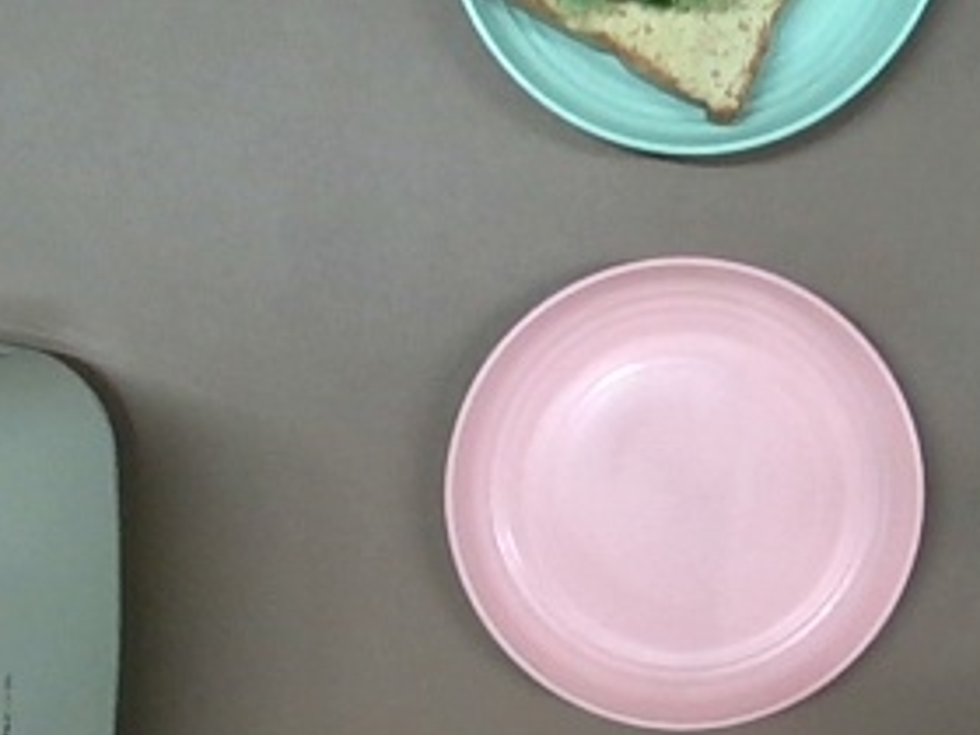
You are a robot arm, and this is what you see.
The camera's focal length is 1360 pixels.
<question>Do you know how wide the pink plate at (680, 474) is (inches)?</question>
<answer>7.9 inches</answer>
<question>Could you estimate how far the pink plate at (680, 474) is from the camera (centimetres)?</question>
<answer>58.6 centimetres</answer>
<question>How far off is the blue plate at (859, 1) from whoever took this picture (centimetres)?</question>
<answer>53.4 centimetres</answer>
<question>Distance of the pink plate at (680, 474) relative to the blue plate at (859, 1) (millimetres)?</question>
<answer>202 millimetres</answer>
